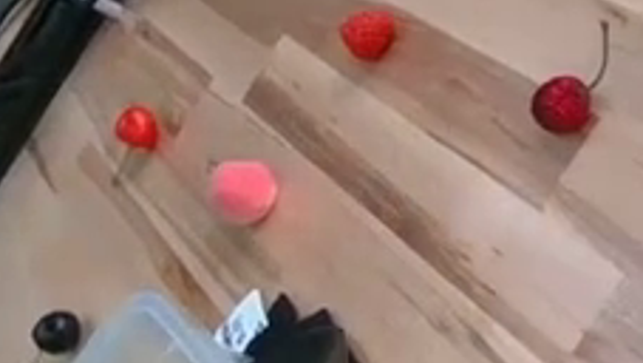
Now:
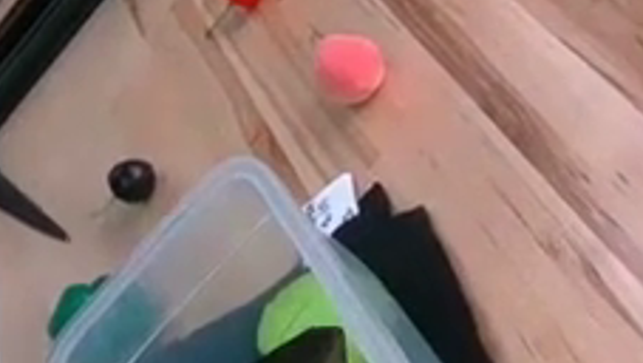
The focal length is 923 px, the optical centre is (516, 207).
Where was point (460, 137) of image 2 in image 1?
[351, 238]
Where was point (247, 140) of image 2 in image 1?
[160, 275]
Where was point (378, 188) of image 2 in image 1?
[283, 298]
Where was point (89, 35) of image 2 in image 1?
[2, 197]
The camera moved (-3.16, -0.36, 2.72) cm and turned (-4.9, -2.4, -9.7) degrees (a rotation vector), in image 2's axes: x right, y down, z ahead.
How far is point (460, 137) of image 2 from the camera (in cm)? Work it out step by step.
In image 1: (351, 238)
Lens distortion: small
With the camera's turn undone = (351, 238) rotated by (4.9, 2.4, 9.7) degrees = (394, 135)
Disparity in x = 394 − 460 = -66 px
Pixels from centre = 394 − 516 = -122 px
Depth = (focal length × move right − pixels from centre × move ahead) ÷ disparity = (923 × (-3.16) − (-122) × 2.72) ÷ (-66) = (-2916.68 − (-331.84)) ÷ (-66) = -2584.84 ÷ (-66) = 39.2 cm
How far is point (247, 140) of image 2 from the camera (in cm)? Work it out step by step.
In image 1: (160, 275)
Lens distortion: small
With the camera's turn undone = (160, 275) rotated by (4.9, 2.4, 9.7) degrees = (204, 139)
Disparity in x = 204 − 247 = -43 px
Pixels from centre = 204 − 516 = -312 px
Depth = (focal length × move right − pixels from centre × move ahead) ÷ disparity = (923 × (-3.16) − (-312) × 2.72) ÷ (-43) = (-2916.68 − (-848.64)) ÷ (-43) = -2068.04 ÷ (-43) = 48.1 cm
